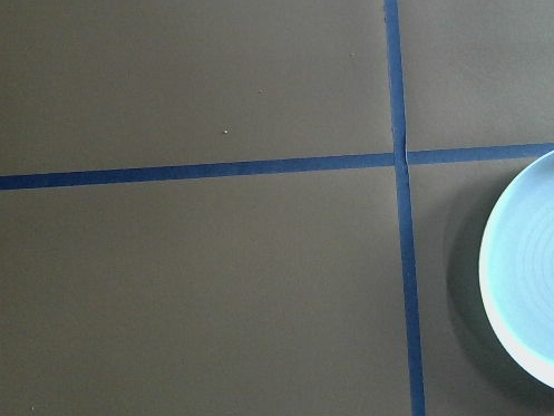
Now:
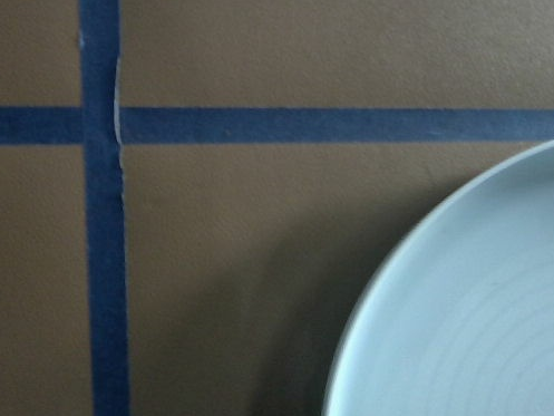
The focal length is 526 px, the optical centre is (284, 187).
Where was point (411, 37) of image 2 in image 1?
[518, 128]
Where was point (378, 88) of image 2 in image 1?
[505, 151]
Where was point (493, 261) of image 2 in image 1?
out of view
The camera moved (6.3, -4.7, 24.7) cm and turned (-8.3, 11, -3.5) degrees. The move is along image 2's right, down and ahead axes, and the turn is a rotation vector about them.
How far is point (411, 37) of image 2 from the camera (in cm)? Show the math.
In image 1: (518, 128)
Lens distortion: small
Without the rotation = (518, 128) rotated by (8.3, -11, 3.5) degrees = (415, 66)
Disparity in y = 66 - 37 = 29 px
Pixels from centre = 66 - 187 = -121 px
Depth = (focal length · move down - pixels from centre · move ahead) / disparity = (526 · (-4.7) - (-121) · 24.7) / 29 = (-2472.2 - (-2988.7)) / 29 = 516.5 / 29 = 17.8 cm
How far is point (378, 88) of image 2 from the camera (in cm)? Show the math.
In image 1: (505, 151)
Lens distortion: small
Without the rotation = (505, 151) rotated by (8.3, -11, 3.5) degrees = (401, 88)
Disparity in x = 401 - 378 = 23 px
Pixels from centre = 401 - 284 = 117 px
Depth = (focal length · move right - pixels from centre · move ahead) / disparity = (526 · 6.3 - 117 · 24.7) / 23 = (3313.8 - 2889.9) / 23 = 423.9 / 23 = 18.4 cm
